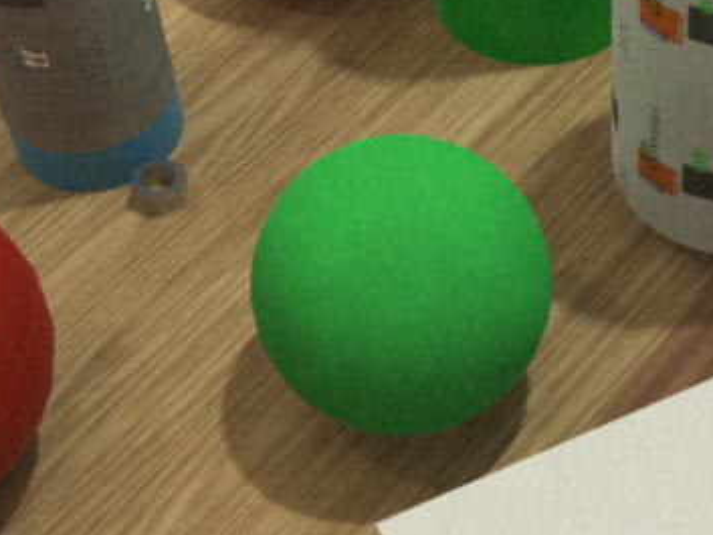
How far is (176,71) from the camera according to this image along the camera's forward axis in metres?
0.53

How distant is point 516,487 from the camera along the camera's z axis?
385mm

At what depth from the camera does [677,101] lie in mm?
427

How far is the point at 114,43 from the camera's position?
46.9 cm

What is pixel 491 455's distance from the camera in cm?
44.0

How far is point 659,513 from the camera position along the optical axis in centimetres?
37.7

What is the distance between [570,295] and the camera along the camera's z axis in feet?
1.53
